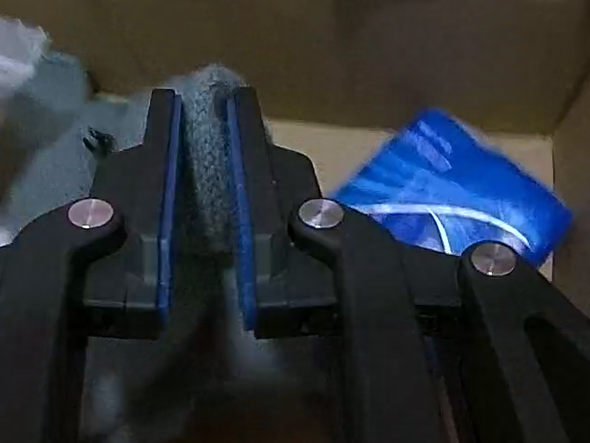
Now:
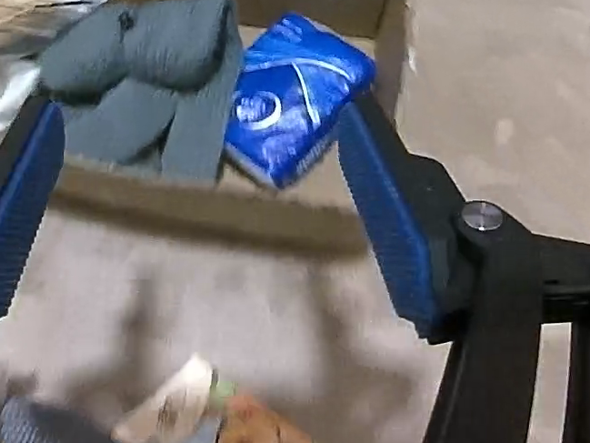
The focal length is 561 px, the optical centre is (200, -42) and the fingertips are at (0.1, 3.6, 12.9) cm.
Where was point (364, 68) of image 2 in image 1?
[551, 222]
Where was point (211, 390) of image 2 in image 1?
out of view
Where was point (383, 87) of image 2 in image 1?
[587, 259]
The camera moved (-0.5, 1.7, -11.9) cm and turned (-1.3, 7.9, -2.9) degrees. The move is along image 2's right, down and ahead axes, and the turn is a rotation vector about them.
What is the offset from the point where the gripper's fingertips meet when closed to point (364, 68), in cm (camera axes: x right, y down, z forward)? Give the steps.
Match in image 1: (551, 222)
Lens distortion: too large to triangulate
Depth ~ 24.1 cm
Right of the camera ~ 7.3 cm
Down from the camera ~ 4.9 cm
Offset = (right, down, depth) - fingertips = (7.3, 4.9, 24.1) - (0.1, 3.6, 12.9) = (7.2, 1.3, 11.2) cm
Between the fingers? no
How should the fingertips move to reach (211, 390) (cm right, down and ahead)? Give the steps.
Match in image 1: out of view, so can't triangulate
Depth ~ 16.0 cm
Right of the camera ~ 0.4 cm
Down from the camera ~ 15.7 cm
Offset = (right, down, depth) - fingertips = (0.4, 15.7, 16.0) - (0.1, 3.6, 12.9) = (0.3, 12.1, 3.1) cm
Between the fingers? no
